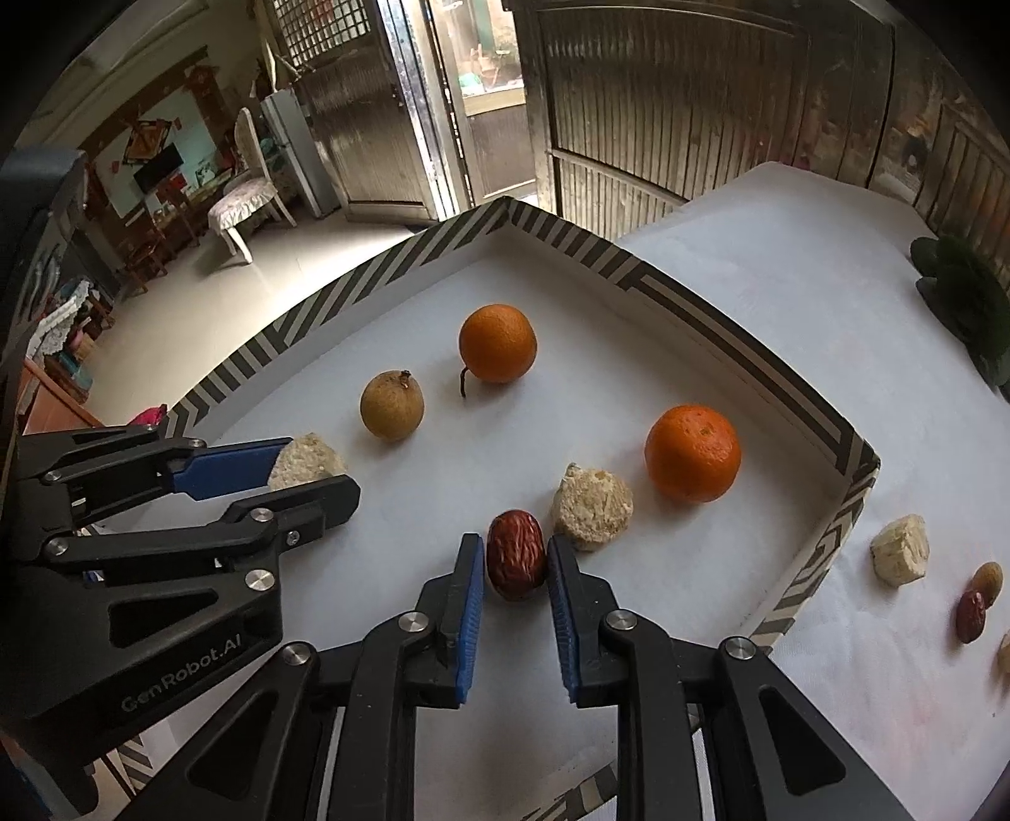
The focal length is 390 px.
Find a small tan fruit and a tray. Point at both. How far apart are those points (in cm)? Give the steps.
Small tan fruit: pixel (391, 400), depth: about 13.9 cm
Tray: pixel (629, 346), depth: about 16.2 cm
Difference across the image: about 10.1 cm
Depth difference = 16.2 - 13.9 = 2.3 cm
Distance = sqrt(difference across the image^2 + depth difference^2) = sqrt(10.1^2 + 2.3^2) = 10.4 cm
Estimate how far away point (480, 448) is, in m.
0.150
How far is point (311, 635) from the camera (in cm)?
12.2
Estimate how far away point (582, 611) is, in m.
0.082
